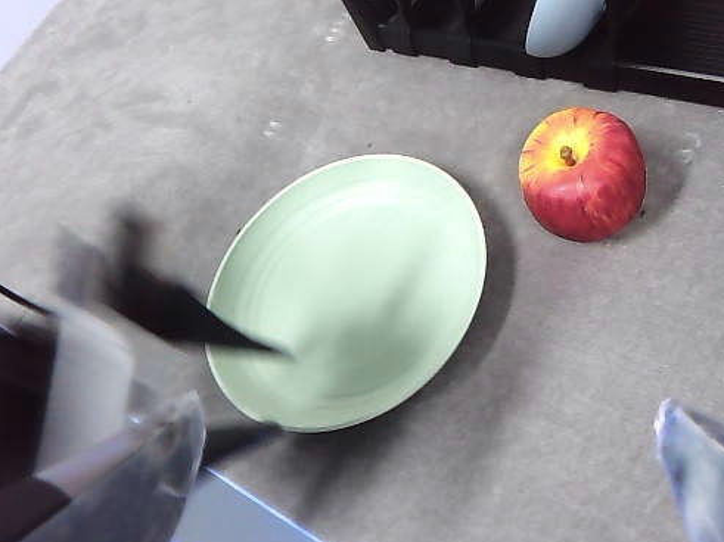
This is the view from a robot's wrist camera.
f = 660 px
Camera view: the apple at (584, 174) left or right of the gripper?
right

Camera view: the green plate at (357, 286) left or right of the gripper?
left

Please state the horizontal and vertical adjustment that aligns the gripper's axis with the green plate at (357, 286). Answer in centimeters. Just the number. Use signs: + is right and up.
(-5.2, -8.8)

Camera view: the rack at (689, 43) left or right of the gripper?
right

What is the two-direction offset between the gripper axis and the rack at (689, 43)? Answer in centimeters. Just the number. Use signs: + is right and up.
(16.7, 6.5)

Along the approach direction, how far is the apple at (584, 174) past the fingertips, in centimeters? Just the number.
23.4

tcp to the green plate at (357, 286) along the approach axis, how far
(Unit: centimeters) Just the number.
30.7

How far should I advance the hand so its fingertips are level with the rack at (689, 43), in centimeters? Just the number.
35.1

